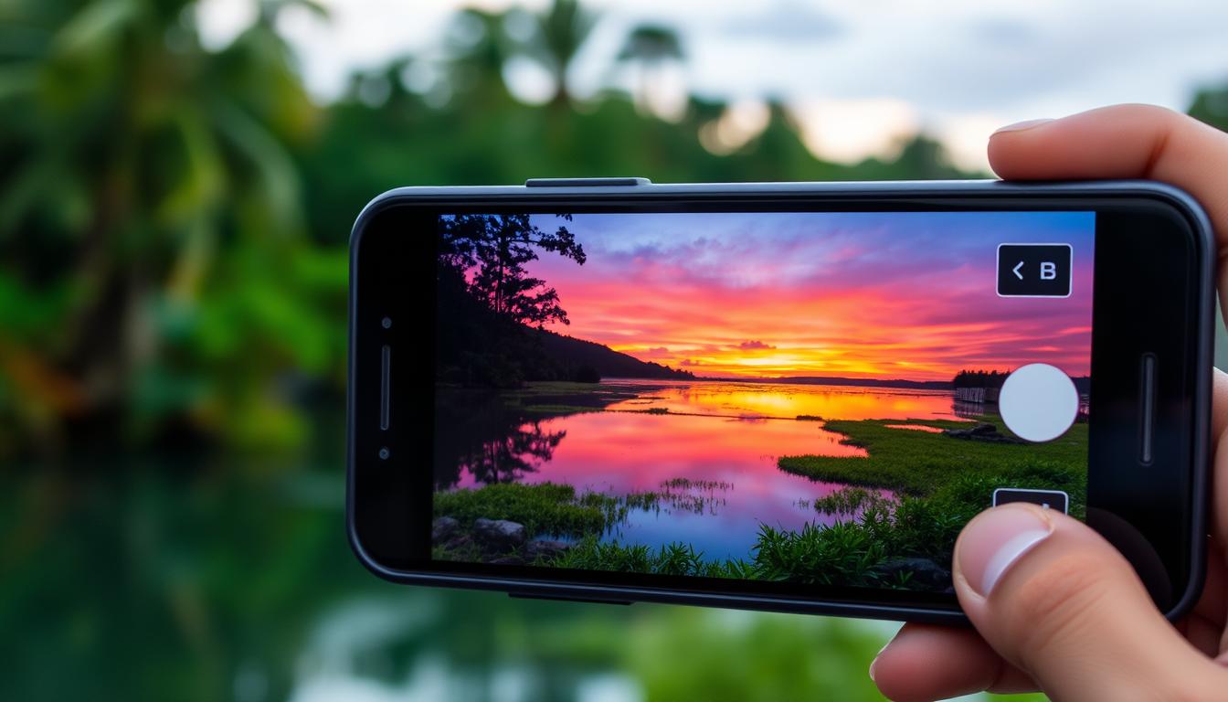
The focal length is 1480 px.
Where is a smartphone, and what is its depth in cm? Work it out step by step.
Position in the image: (771, 388)
Endpoints: (348, 399), (1207, 369)
Size in the image = √((1207 - 348)² + (399 - 369)²) = 860 px
Actual size ≈ 14.4 cm
Depth = focal length · actual size / size in the image = 1480 · 14.4 / 860 = 24.8 cm
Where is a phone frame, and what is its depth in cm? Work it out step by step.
Position in the image: (838, 196)
Endpoints: (353, 381), (1206, 363)
Size in the image = √((1206 - 353)² + (381 - 363)²) = 853 px
Actual size ≈ 14.1 cm
Depth = focal length · actual size / size in the image = 1480 · 14.1 / 853 = 24.5 cm
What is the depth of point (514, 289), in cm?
25.7
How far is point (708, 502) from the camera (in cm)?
25.1
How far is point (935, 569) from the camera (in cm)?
24.4
